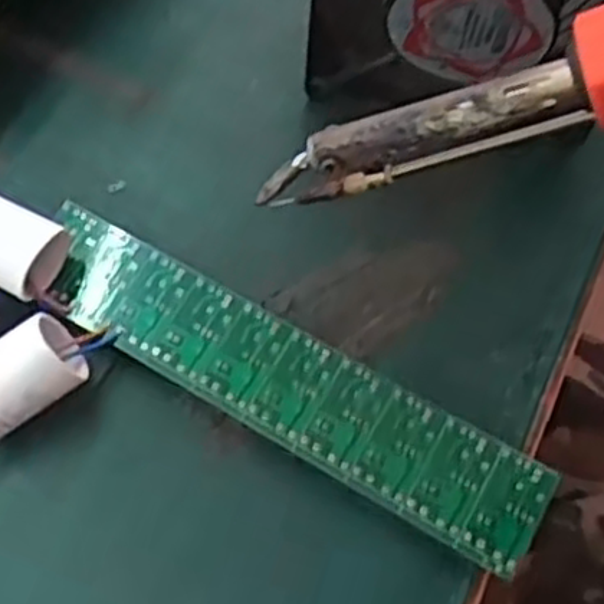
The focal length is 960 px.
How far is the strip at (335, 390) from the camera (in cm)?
34.0
